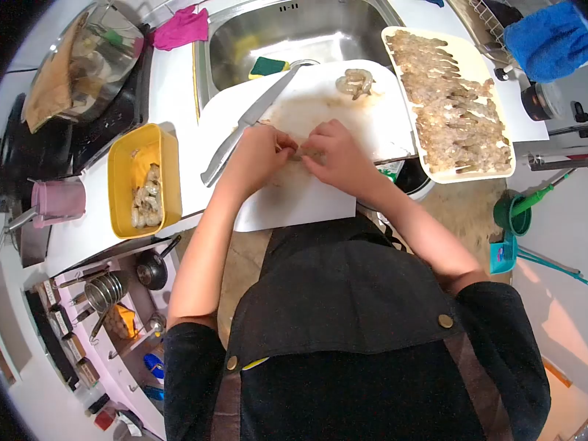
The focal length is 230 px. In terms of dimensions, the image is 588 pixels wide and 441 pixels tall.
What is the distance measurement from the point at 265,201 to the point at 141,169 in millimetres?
297

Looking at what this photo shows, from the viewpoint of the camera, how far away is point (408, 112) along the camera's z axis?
323mm

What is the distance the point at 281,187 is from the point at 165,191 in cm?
19.9

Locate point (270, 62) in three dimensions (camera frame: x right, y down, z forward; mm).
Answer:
(-75, -437, 508)

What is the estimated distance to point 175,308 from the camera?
25.7 cm

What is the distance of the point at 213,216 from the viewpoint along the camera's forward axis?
0.263 m

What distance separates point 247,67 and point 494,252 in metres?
1.830

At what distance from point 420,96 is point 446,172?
0.149 metres

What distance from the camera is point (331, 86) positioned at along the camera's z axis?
13.36 inches

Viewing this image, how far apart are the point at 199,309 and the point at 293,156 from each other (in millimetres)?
264

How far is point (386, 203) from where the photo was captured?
29.0 centimetres

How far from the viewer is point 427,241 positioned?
273 millimetres

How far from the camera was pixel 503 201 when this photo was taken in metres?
1.123

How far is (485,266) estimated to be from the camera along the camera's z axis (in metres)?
1.161

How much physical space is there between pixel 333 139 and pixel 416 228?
166mm

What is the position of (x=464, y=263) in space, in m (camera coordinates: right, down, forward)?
(0.247, 0.060, 0.253)

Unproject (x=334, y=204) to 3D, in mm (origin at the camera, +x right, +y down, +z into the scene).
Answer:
(63, -25, 348)

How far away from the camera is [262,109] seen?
0.346 meters

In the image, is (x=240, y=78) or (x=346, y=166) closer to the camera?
(x=346, y=166)
